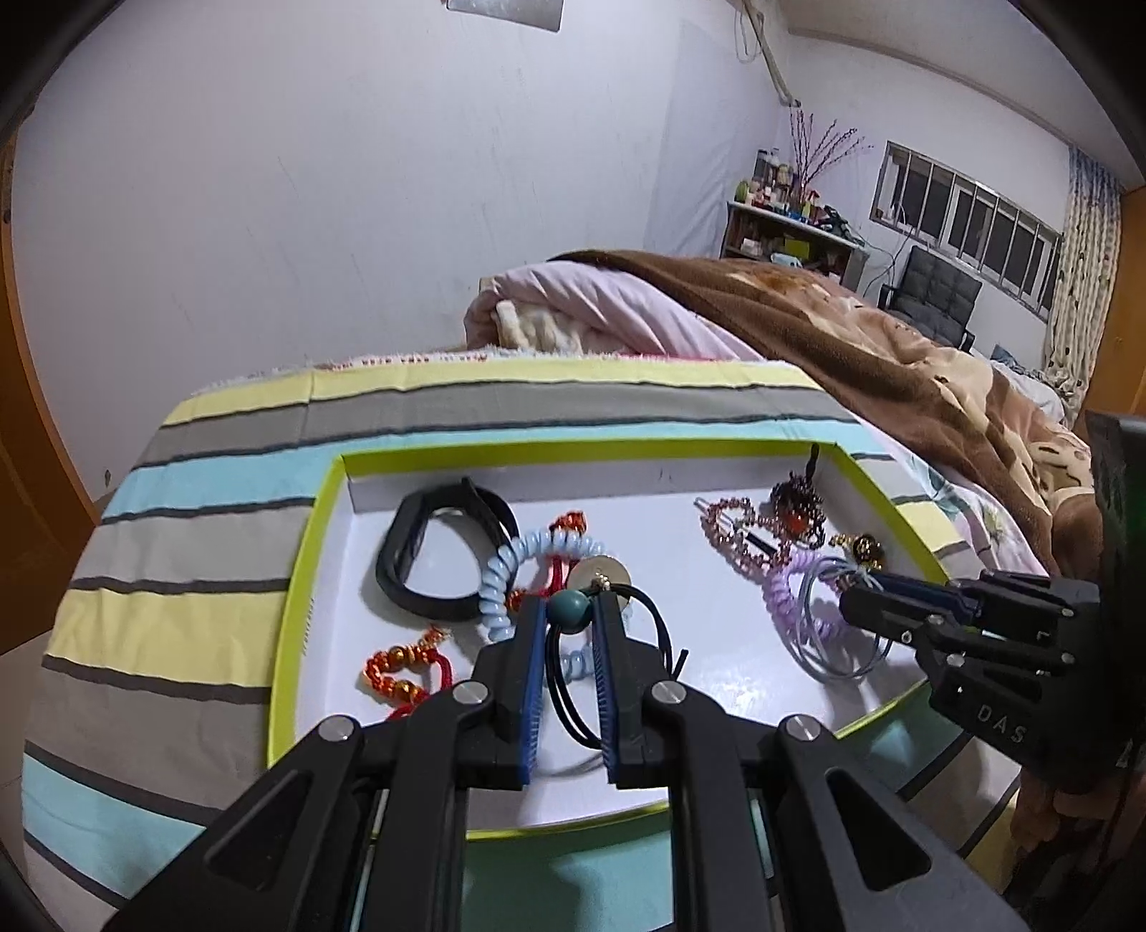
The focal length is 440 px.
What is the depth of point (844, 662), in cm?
15.4
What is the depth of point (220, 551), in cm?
16.0
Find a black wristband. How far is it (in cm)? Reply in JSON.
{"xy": [463, 496], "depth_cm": 18.5}
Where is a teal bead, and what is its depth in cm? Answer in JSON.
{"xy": [566, 609], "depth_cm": 11.6}
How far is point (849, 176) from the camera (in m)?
1.563
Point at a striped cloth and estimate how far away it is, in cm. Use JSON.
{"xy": [197, 538], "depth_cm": 16.1}
